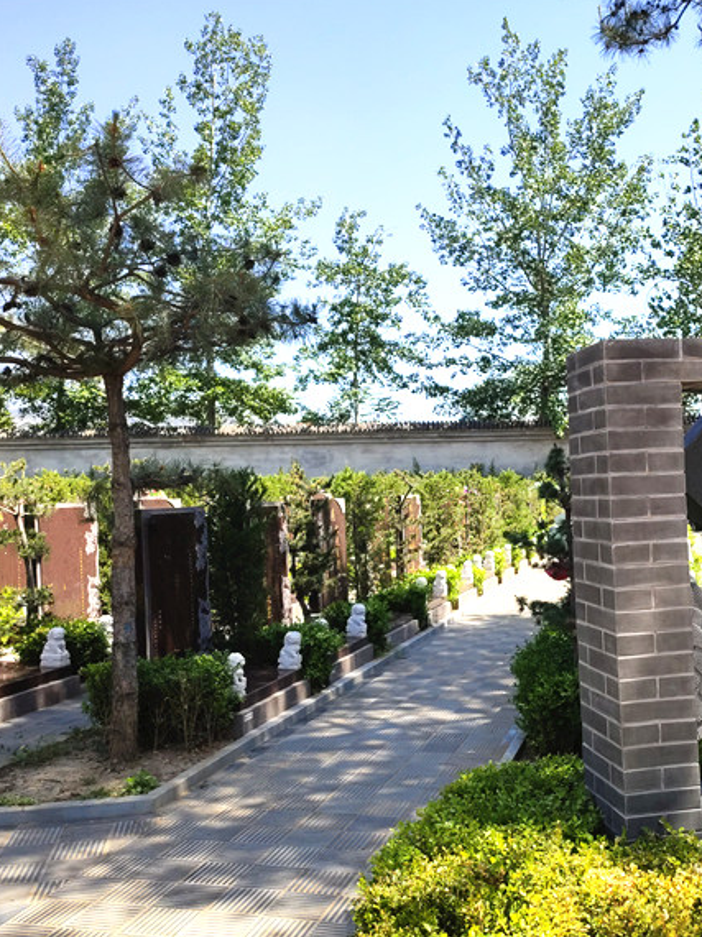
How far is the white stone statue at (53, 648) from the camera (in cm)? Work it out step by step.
Opposite edges: (55, 626), (55, 669)
Physical span ~ 33.4 cm
Span in the image = 669 - 626 = 43 px
Focal length ~ 1030 px
Depth = focal length * physical span / span in the image = 1030 * 33.4 / 43 = 800.0 cm
